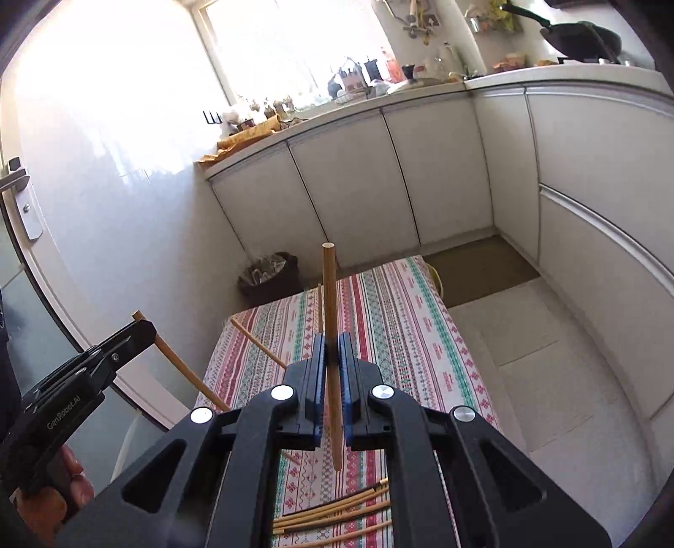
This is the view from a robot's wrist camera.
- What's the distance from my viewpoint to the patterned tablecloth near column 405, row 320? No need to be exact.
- Approximately 54 centimetres.
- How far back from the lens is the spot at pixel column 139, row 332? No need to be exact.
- Approximately 13 centimetres.
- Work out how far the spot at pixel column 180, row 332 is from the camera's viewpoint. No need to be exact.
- Approximately 68 centimetres.
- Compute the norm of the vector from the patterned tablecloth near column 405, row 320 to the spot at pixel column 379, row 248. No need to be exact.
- Approximately 70 centimetres.
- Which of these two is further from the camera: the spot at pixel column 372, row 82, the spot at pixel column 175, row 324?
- The spot at pixel column 372, row 82.
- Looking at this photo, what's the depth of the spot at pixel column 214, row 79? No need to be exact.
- Approximately 122 centimetres.
